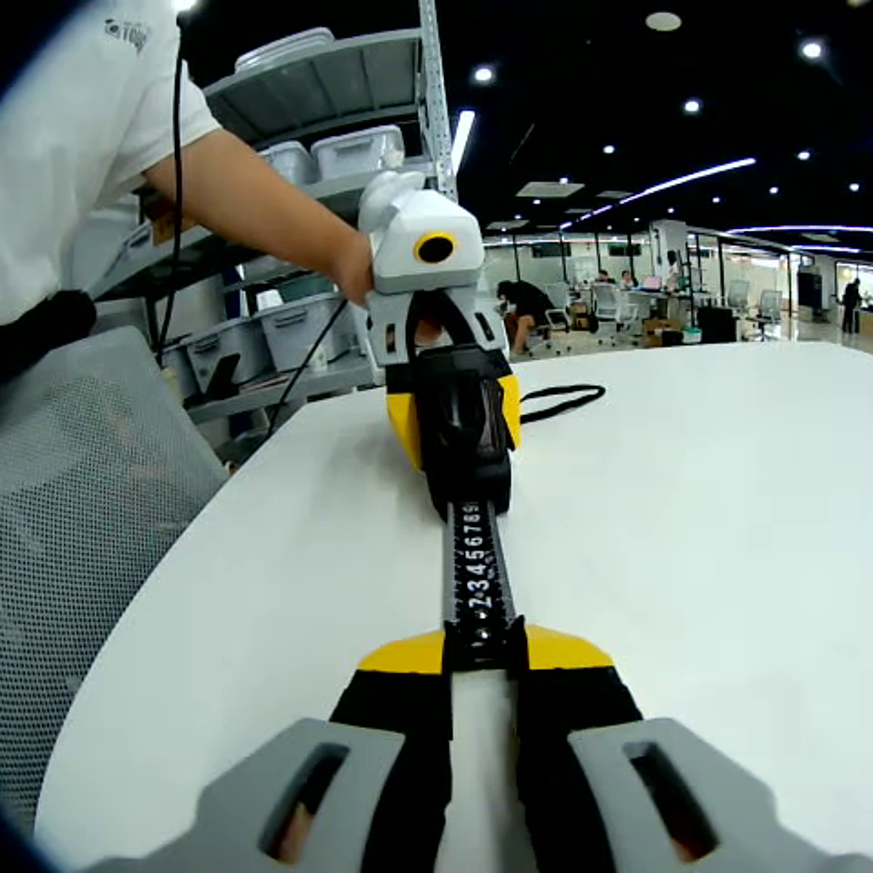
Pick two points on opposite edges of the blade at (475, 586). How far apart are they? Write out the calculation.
Physical size ≈ 2.3 cm
Opposite edges: (448, 586), (508, 586)
Size in pixels = 508 - 448 = 60 px
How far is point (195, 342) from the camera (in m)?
1.081
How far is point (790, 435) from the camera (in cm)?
23.9
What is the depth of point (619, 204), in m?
4.977
